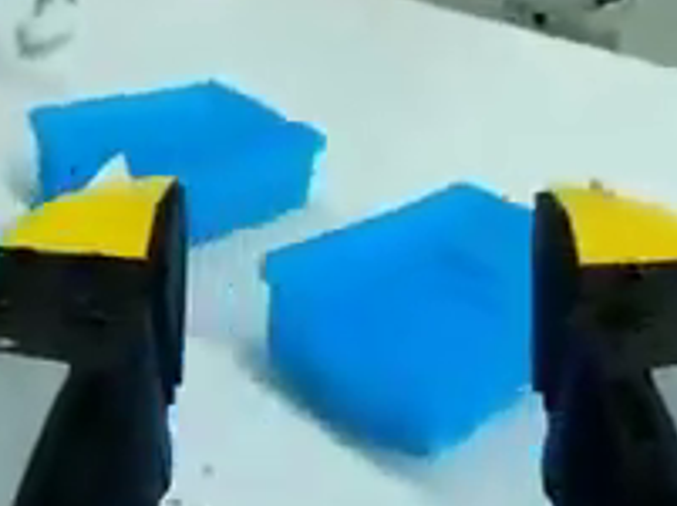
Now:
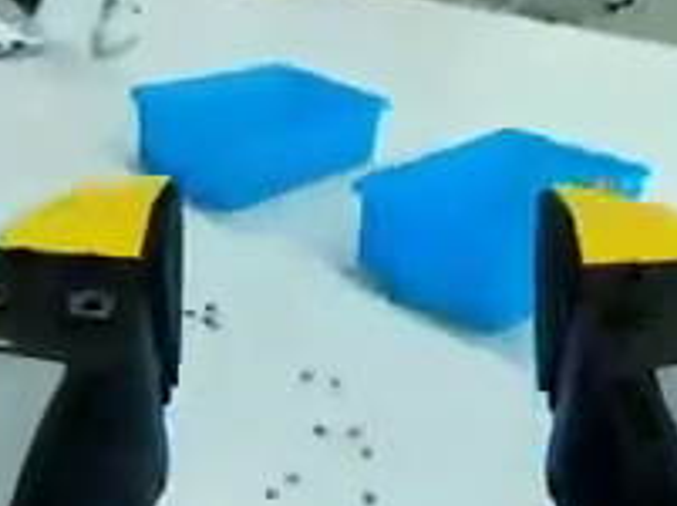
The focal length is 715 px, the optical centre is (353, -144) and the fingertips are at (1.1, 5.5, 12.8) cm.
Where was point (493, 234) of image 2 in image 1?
[433, 316]
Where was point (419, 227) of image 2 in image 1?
[342, 315]
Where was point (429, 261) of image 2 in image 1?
[353, 358]
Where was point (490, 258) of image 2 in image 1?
[427, 349]
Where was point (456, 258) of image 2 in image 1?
[387, 351]
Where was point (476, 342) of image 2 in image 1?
[397, 462]
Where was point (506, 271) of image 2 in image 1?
[443, 370]
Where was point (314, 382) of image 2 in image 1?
[215, 477]
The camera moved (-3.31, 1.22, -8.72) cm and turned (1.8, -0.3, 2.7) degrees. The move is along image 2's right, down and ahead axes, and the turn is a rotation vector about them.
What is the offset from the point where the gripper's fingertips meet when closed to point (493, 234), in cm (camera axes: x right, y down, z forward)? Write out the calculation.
Same point in image 1: (433, 316)
Lens distortion: too large to triangulate
Estimated depth ~ 31.7 cm
Right of the camera ~ 7.0 cm
Down from the camera ~ 18.9 cm
Offset = (right, down, depth) - fingertips = (7.0, 18.9, 31.7) - (1.1, 5.5, 12.8) = (5.9, 13.4, 18.9) cm
Between the fingers? no
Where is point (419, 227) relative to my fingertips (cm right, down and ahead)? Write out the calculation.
Same point in image 1: (342, 315)
Lens distortion: too large to triangulate
Estimated depth ~ 33.9 cm
Right of the camera ~ 3.4 cm
Down from the camera ~ 19.5 cm
Offset = (right, down, depth) - fingertips = (3.4, 19.5, 33.9) - (1.1, 5.5, 12.8) = (2.3, 14.0, 21.1) cm
Between the fingers? no
